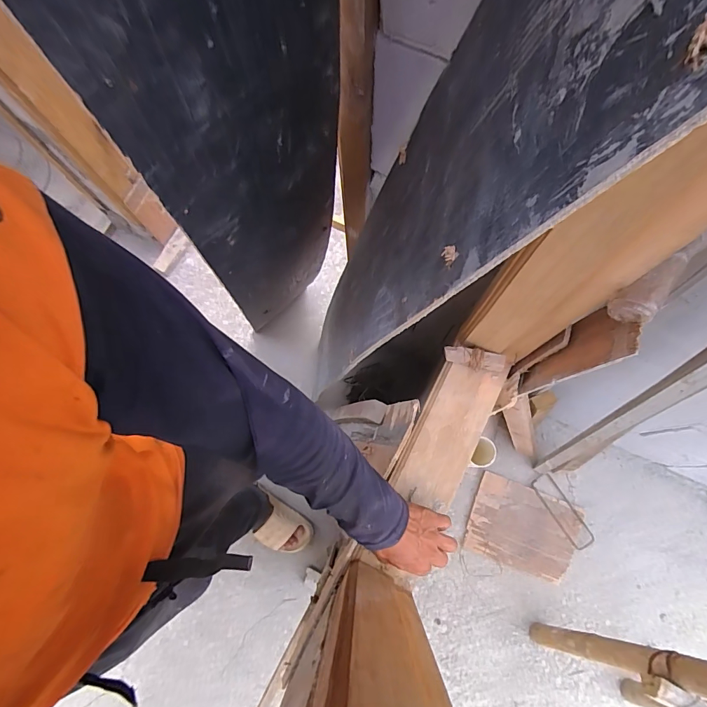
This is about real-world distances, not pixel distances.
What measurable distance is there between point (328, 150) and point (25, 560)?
21.39 inches

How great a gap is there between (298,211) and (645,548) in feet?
4.773

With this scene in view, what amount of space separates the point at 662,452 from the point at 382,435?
1001mm

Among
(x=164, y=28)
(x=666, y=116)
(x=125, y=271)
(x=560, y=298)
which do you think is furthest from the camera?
(x=560, y=298)

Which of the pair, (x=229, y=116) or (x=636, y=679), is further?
(x=636, y=679)

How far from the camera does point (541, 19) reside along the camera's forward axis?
0.837ft

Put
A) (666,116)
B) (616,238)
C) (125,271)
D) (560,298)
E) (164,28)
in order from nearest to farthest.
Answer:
(666,116) → (125,271) → (164,28) → (616,238) → (560,298)

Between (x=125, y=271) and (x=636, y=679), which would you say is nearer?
(x=125, y=271)

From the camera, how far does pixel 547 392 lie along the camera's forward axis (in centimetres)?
100.9

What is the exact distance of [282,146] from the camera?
0.481 m

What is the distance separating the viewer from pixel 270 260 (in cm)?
71.3

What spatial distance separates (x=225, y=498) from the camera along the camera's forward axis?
64.8cm

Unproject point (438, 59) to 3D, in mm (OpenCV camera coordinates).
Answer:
(90, -306, 433)

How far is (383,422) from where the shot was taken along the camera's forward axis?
75.1 cm

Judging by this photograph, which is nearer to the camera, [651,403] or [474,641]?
[651,403]

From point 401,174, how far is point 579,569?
132.7cm

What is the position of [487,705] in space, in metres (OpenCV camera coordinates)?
(0.399, 1.045, 1.144)

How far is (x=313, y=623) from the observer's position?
0.573 metres

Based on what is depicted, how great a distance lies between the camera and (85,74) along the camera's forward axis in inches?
10.58

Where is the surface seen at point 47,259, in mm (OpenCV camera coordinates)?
(-117, -36, 164)

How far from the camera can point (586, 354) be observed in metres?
0.487

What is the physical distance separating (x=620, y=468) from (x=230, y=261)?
135.9cm

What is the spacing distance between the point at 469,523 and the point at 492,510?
86 millimetres
